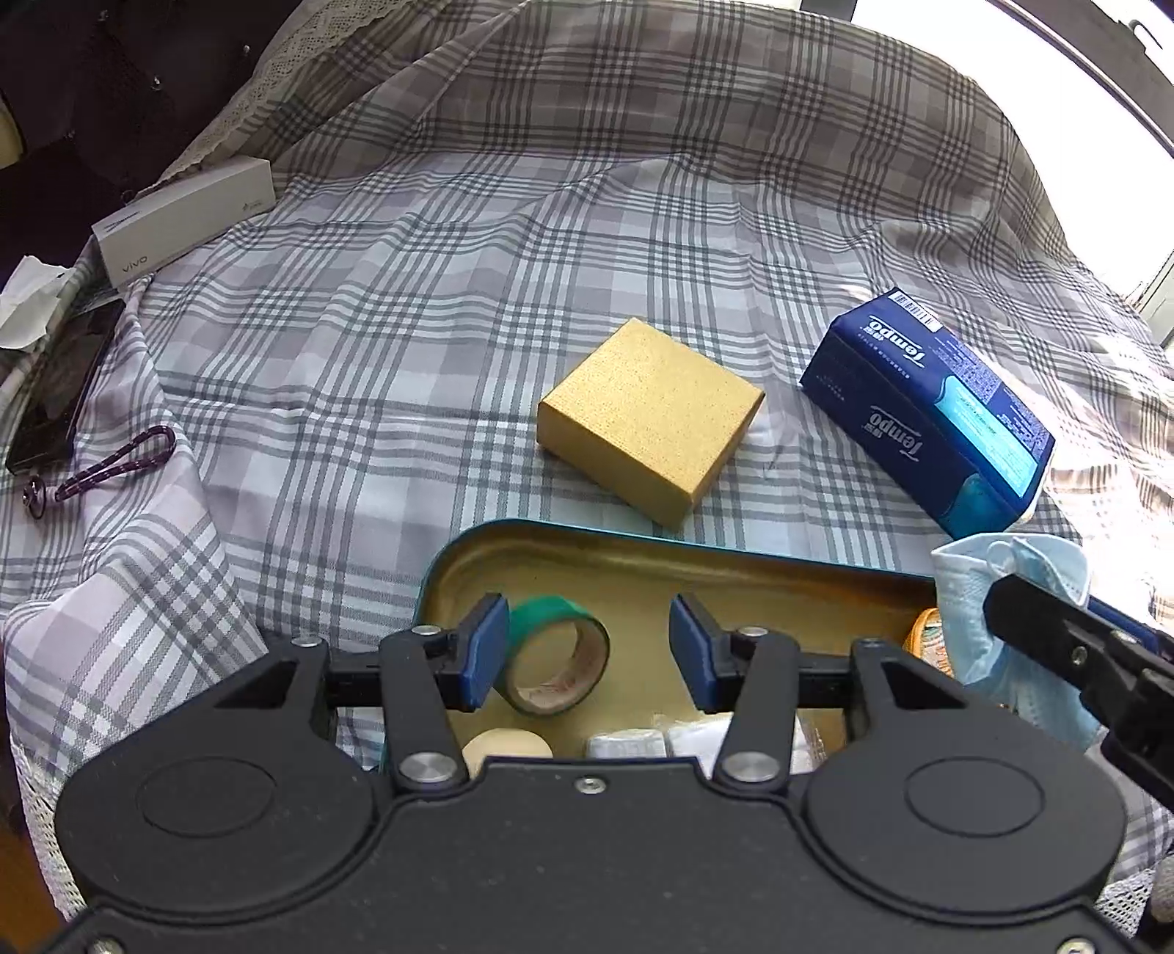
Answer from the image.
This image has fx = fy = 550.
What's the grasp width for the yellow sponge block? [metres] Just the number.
0.09
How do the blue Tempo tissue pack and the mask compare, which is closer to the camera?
mask
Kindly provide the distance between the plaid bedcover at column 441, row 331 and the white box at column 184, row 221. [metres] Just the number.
0.31
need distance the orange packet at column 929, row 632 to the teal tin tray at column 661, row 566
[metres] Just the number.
0.13
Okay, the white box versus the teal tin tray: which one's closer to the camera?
teal tin tray
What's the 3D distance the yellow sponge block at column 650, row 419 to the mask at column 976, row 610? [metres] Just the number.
0.17
